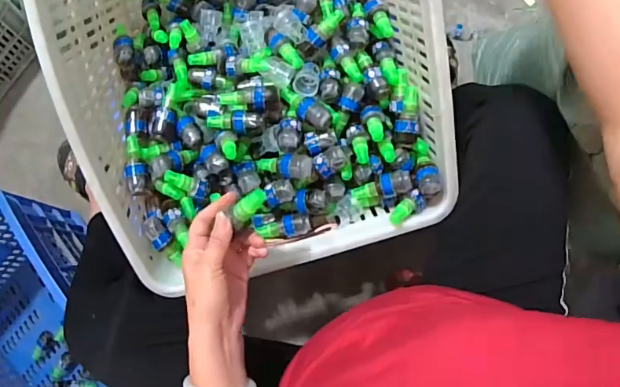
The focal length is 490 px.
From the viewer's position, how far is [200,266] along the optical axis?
462 millimetres

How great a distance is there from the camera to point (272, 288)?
3.218 ft

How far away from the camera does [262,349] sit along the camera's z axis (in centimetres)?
96.8

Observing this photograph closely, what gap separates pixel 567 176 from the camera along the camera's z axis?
1.716 ft

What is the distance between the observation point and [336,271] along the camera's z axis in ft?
3.09

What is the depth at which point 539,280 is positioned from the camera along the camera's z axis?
550mm

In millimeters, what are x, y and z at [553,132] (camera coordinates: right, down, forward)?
(280, -66, 505)

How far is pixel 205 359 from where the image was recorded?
45.5cm

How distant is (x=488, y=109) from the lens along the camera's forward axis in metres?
0.56

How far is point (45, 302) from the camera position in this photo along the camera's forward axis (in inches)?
37.01
